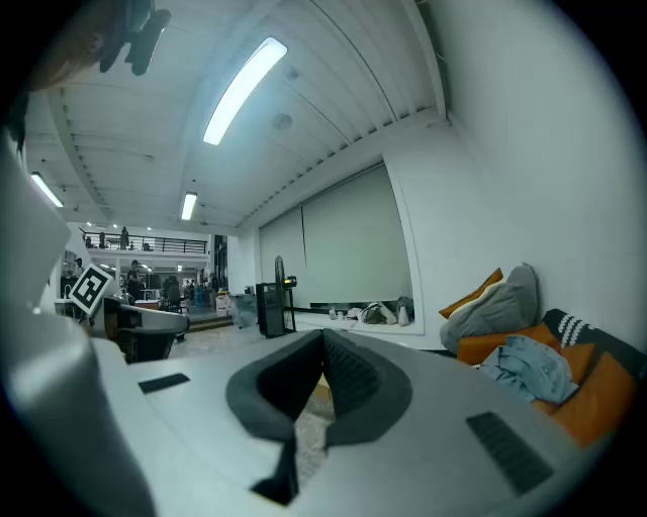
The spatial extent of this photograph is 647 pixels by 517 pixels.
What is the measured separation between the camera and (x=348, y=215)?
7.465 ft

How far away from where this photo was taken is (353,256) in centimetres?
221.4

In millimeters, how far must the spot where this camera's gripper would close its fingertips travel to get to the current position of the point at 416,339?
1876

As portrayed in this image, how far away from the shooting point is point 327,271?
2498 millimetres

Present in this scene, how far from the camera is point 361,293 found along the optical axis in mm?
2122

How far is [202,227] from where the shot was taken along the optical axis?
3.548 metres

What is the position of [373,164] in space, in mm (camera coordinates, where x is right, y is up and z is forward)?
(729, 1351, 1964)

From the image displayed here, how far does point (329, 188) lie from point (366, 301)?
1.936m

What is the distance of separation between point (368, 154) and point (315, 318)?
263.0cm

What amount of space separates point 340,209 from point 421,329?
1990mm

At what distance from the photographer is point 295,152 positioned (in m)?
2.008

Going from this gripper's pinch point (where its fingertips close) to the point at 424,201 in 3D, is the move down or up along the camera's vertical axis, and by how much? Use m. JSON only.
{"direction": "up", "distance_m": 0.661}

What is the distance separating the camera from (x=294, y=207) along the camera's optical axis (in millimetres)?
3051

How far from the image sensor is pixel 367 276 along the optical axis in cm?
207.7

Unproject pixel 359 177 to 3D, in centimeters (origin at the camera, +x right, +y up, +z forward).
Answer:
(55.3, 122.6, 216.1)

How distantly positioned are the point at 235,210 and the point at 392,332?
3.978 m

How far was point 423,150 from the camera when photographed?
4.635 feet

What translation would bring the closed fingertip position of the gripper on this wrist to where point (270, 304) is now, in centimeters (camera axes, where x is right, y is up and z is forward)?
(-96.8, -82.7, 254.9)

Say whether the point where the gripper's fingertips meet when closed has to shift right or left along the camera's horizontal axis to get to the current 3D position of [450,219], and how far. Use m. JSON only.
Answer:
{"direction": "right", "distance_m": 1.299}

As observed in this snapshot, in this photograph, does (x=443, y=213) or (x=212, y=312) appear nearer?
(x=443, y=213)

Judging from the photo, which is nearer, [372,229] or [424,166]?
[424,166]

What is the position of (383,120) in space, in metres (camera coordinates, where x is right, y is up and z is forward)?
(0.783, 1.774, 1.516)

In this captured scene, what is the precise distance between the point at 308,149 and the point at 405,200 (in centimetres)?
154.6

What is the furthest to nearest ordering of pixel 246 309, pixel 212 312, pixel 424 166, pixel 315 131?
pixel 212 312 > pixel 246 309 > pixel 315 131 > pixel 424 166

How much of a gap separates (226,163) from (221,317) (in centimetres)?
365.3

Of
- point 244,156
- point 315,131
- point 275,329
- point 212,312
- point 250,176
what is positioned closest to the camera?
point 315,131

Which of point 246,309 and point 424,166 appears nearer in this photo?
point 424,166
